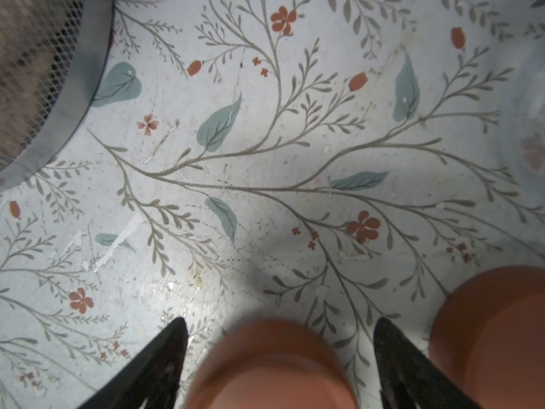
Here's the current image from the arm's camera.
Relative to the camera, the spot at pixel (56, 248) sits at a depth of 13.8 centimetres.
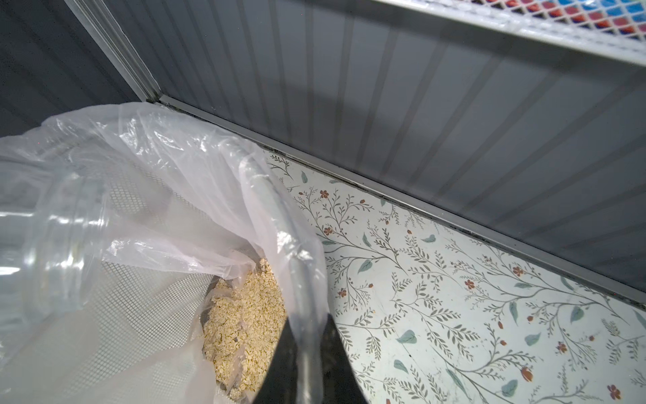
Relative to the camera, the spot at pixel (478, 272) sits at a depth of 40.5 centimetres.
